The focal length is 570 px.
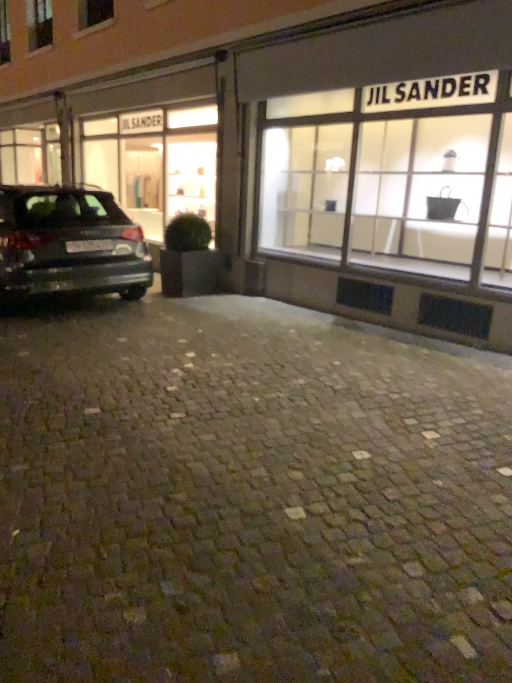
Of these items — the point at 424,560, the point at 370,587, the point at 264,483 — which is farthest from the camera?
the point at 264,483

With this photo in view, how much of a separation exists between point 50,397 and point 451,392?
2.76 m

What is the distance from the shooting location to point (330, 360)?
15.3 feet

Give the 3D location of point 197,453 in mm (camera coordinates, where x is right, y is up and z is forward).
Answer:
(-313, -648, 3109)

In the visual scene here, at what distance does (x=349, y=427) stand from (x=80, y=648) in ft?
6.73

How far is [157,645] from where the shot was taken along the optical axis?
1810 mm

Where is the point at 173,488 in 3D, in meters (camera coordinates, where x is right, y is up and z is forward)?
(-0.39, -0.74, 2.75)

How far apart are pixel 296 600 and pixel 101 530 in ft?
2.92

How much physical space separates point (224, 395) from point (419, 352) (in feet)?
6.22

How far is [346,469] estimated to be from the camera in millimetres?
2945

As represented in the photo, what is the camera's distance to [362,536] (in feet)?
7.84

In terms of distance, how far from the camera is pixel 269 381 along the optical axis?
422 cm

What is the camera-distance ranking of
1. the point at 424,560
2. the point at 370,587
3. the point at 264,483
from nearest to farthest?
1. the point at 370,587
2. the point at 424,560
3. the point at 264,483

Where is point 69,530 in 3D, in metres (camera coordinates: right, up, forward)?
(-0.78, -0.83, 2.41)

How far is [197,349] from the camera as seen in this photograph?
497 cm

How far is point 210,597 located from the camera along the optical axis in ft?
6.63

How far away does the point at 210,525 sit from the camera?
2.46 m

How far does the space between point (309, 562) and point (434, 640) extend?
0.54 m

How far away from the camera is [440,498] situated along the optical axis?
2.68 meters

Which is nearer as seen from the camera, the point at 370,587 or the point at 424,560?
the point at 370,587

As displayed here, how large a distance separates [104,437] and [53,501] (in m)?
0.67
